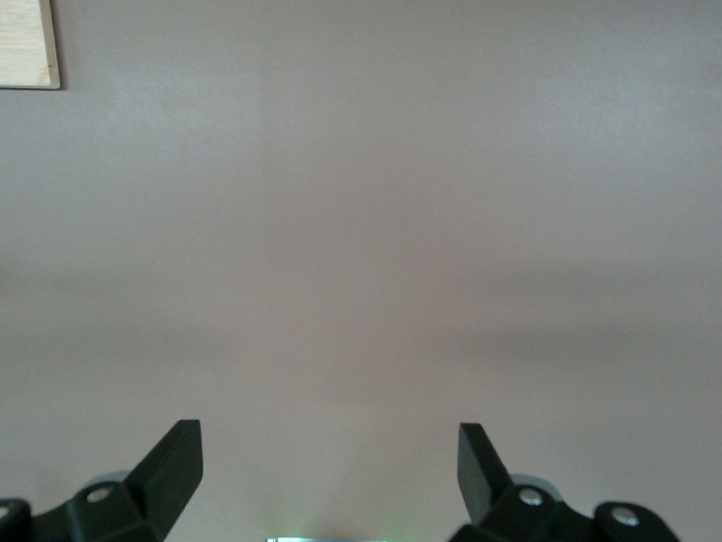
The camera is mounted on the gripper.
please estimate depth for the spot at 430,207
Roughly 0.522 m from the viewpoint.
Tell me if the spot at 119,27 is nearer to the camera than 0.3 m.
no
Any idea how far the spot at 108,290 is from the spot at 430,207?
It comes to 0.425 m.
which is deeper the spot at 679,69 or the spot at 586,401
The spot at 586,401, by depth.
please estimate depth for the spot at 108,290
About 0.563 m from the camera.
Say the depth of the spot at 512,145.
I'd say 0.502 m.
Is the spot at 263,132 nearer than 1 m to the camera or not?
yes
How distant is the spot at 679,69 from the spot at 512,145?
roughly 0.194 m
